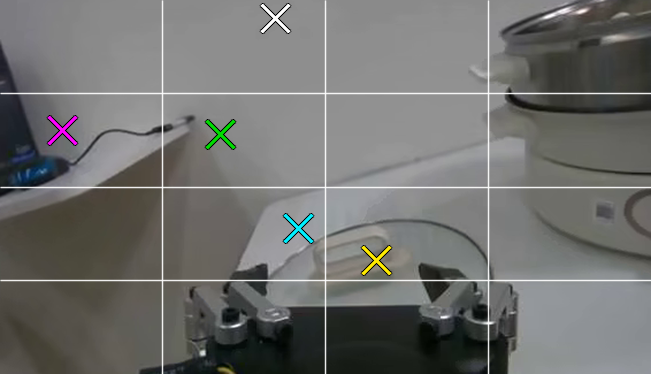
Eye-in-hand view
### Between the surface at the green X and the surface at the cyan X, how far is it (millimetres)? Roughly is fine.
274mm

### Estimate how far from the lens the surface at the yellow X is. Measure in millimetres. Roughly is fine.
421mm

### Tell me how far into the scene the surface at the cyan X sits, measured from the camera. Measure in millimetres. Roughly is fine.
636mm

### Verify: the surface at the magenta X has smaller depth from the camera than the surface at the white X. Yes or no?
no

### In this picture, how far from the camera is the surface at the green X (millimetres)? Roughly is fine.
762mm

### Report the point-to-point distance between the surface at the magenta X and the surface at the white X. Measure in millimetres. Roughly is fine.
509mm

